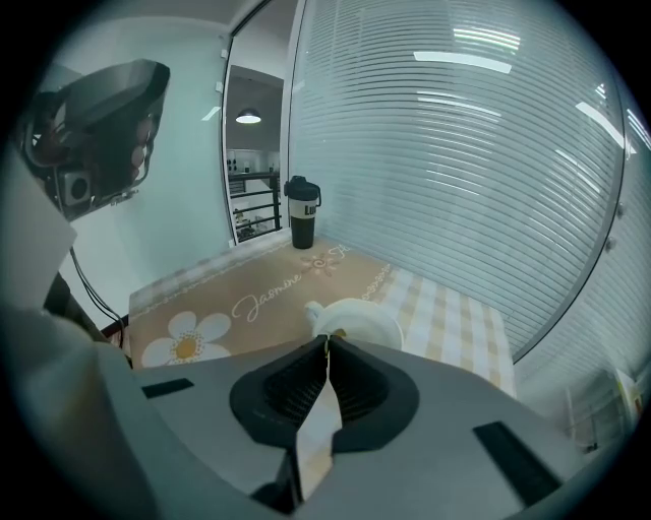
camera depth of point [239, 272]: 36.1 centimetres
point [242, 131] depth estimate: 339.3 centimetres
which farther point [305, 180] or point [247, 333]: Point [305, 180]
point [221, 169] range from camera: 99.5 centimetres
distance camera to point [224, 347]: 20.1 centimetres
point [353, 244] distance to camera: 52.0 centimetres
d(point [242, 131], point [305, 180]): 522.3 centimetres
